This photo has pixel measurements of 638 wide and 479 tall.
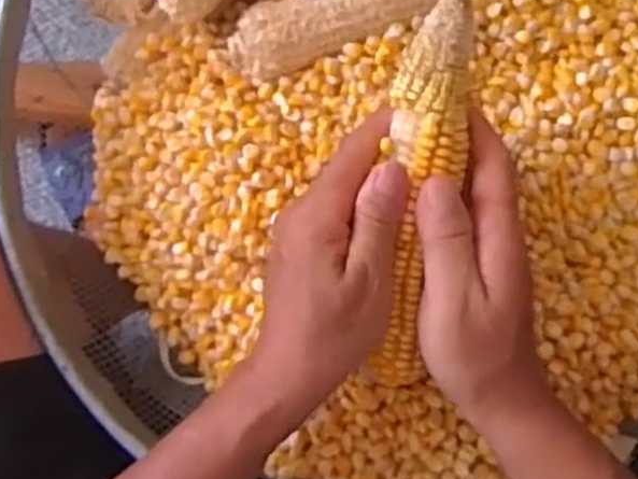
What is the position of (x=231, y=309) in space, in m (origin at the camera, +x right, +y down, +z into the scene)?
(-0.051, 0.040, 0.512)

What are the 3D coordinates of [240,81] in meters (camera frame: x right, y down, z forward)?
(-0.049, -0.098, 0.527)

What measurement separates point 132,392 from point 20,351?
0.07 meters

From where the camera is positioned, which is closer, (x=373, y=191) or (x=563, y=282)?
(x=373, y=191)

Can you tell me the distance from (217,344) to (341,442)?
0.09 meters

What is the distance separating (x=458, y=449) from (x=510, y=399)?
0.08m

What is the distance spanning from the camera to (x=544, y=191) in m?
0.50

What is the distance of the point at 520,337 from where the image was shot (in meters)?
0.41

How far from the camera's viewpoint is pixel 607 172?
0.50 meters

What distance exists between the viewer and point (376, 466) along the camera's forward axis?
1.593ft

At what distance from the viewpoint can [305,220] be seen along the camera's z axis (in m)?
0.41

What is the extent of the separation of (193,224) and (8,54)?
0.14 m

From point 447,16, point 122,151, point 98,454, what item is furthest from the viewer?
point 122,151

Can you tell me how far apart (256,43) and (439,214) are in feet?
0.55

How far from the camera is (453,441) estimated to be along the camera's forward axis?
0.48 m

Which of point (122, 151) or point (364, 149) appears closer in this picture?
point (364, 149)

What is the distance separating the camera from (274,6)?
0.50 m

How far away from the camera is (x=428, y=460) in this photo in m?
0.48

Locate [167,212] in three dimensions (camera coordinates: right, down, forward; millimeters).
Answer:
(-90, -17, 517)

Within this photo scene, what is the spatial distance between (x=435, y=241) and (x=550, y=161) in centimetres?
13.2

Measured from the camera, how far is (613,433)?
506 mm

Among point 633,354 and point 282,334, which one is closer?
point 282,334

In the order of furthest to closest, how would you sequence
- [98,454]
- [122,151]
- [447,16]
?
[122,151] → [98,454] → [447,16]
